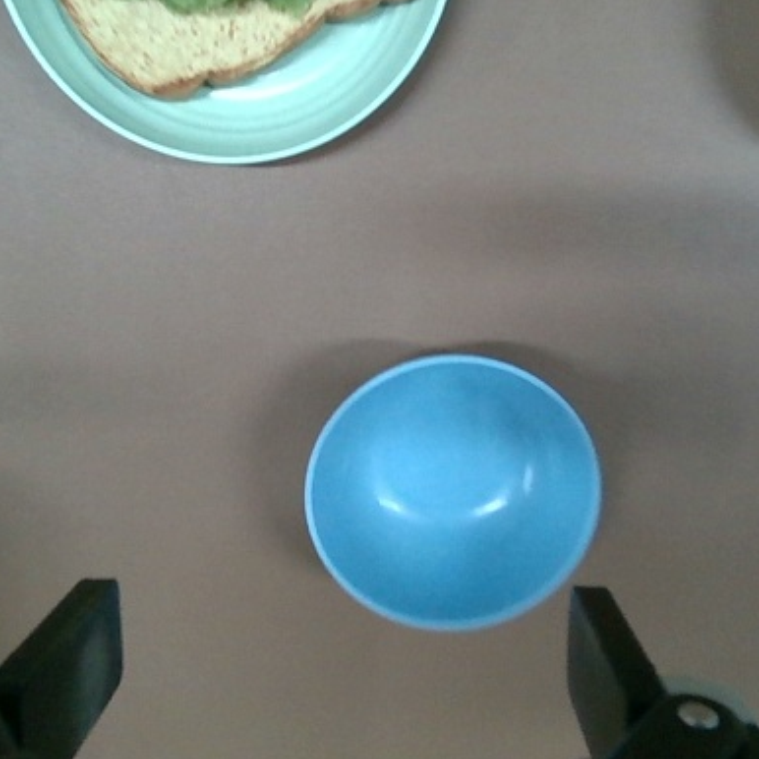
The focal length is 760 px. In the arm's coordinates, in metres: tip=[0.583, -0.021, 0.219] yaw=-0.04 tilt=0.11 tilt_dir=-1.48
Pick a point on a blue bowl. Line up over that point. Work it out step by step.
Blue bowl: pixel (455, 478)
Going straight down, the gripper lands at: (365, 393)
Error right in the image ~ 0.044 m
Error up in the image ~ -0.055 m
Image right, in the arm's axes = (cos(yaw), sin(yaw)) = (cos(-0.04), sin(-0.04)) = (0.999, -0.040)
Image up, in the arm's axes = (-sin(yaw), cos(yaw)) = (0.040, 0.999)
Move = error right * image right + error up * image up = 0.044 * (0.999, -0.040) + (-0.055) * (0.040, 0.999) = (0.042, -0.057) m
Target = tip + move = (0.583, -0.021) + (0.042, -0.057) = (0.625, -0.078) m
Distance to move = sqrt(0.042**2 + (-0.057)**2) = 0.071 m
Lined up before the move (within 0.02 m)? 0.071 >= 0.02, so no
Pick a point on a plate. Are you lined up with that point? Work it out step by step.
Plate: pixel (337, 79)
Going straight down, the gripper lands at: (365, 393)
Error right in the image ~ -0.010 m
Error up in the image ~ 0.142 m
Image right, in the arm's axes = (cos(yaw), sin(yaw)) = (cos(-0.04), sin(-0.04)) = (0.999, -0.040)
Image up, in the arm's axes = (-sin(yaw), cos(yaw)) = (0.040, 0.999)
Move = error right * image right + error up * image up = -0.010 * (0.999, -0.040) + 0.142 * (0.040, 0.999) = (-0.004, 0.142) m
Target = tip + move = (0.583, -0.021) + (-0.004, 0.142) = (0.579, 0.121) m
Distance to move = sqrt((-0.004)**2 + 0.142**2) = 0.142 m
Lined up (within 0.02 m)? 0.142 >= 0.02, so no
